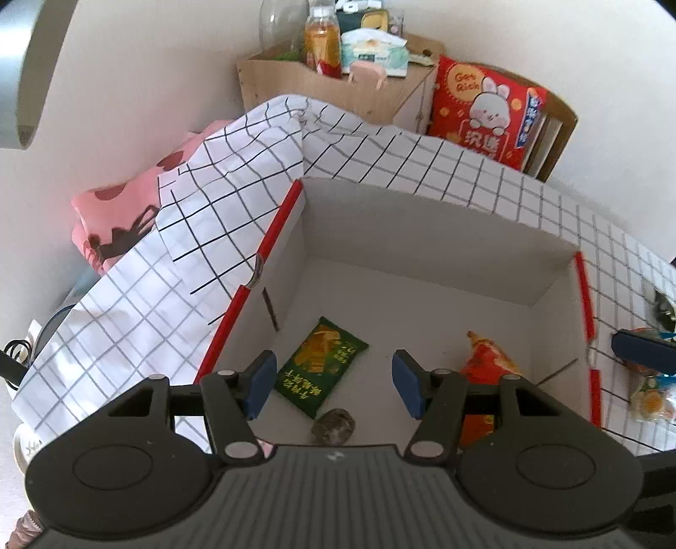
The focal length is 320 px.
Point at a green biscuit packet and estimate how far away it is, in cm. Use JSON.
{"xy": [313, 370], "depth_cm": 26.9}
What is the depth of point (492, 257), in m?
0.278
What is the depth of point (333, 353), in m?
0.278
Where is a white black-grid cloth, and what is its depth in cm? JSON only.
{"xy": [222, 199], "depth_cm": 37.5}
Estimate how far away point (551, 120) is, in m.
0.731
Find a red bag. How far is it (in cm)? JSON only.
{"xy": [482, 109], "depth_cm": 76.0}
